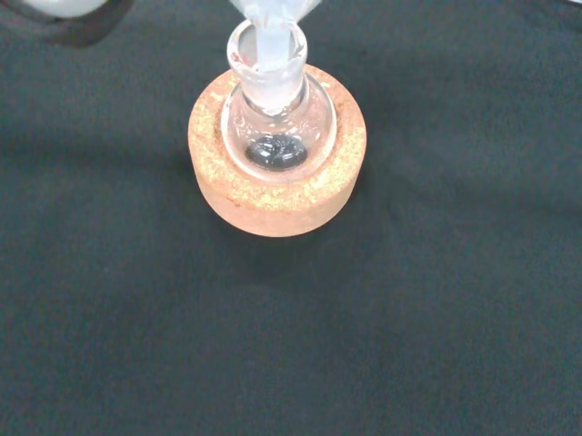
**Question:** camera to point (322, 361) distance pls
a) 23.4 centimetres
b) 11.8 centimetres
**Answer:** a)

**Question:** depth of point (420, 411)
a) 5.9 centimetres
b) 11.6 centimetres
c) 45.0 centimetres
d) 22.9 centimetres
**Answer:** d)

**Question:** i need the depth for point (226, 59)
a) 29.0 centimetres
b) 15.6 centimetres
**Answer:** a)

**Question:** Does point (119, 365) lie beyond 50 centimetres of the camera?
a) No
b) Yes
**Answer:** a)

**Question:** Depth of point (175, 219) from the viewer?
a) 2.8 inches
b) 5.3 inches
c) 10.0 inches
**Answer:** c)

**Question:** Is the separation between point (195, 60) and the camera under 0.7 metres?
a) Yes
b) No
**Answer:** a)

